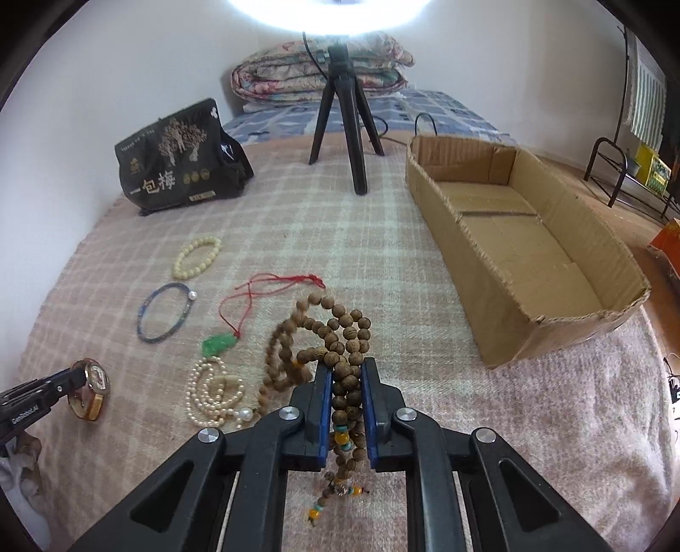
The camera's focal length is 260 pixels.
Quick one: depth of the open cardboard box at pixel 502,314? 11.9 cm from the camera.
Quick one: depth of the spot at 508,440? 12.0 cm from the camera.
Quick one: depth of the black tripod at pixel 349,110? 26.1 cm from the camera.
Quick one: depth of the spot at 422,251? 22.6 cm from the camera.
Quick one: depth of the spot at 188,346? 18.5 cm from the camera.
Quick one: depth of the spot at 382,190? 30.1 cm from the camera.
